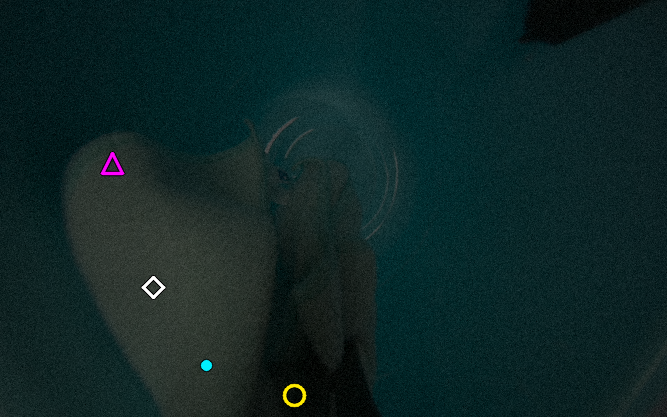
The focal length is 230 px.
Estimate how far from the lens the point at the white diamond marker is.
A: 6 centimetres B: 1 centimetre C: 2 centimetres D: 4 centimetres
A
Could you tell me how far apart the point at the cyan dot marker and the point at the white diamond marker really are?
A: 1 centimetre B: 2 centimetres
B
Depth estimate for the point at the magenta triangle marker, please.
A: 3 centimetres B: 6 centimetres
B
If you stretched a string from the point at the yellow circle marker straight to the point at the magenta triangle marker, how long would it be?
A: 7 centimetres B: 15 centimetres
A
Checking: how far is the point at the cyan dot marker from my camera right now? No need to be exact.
6 centimetres.
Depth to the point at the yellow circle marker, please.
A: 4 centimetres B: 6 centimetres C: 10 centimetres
B
